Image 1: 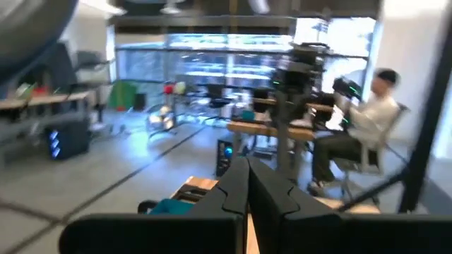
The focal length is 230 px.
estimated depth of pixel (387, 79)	2.18 m
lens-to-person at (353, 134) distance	2.26 m
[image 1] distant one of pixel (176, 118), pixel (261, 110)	pixel (176, 118)
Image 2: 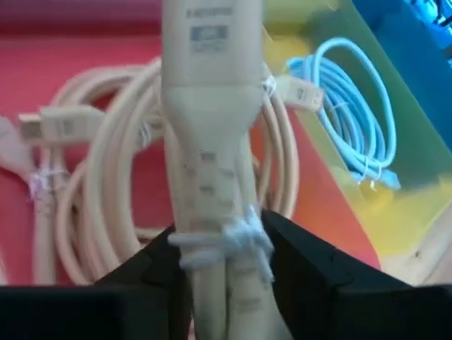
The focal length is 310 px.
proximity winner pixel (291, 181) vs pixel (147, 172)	pixel (291, 181)
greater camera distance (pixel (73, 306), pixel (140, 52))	pixel (140, 52)
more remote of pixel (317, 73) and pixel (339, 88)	pixel (339, 88)
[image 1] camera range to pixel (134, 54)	5.56 m
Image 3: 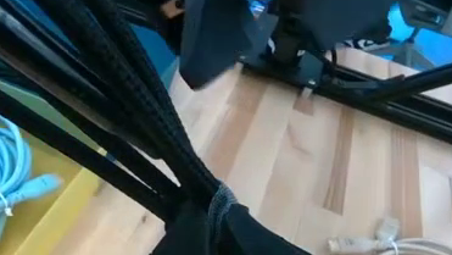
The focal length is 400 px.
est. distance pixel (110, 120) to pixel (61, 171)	0.33 m
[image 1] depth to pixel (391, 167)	3.33 m
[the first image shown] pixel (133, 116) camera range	5.48 m
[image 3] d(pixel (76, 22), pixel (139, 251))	0.30 m
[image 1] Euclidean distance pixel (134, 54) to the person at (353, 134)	5.17 m
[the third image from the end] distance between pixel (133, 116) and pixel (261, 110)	5.43 m
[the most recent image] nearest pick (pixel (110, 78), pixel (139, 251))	pixel (110, 78)
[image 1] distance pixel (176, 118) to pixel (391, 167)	3.92 m
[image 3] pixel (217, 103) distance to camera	0.55 m
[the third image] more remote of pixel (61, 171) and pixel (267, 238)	pixel (61, 171)
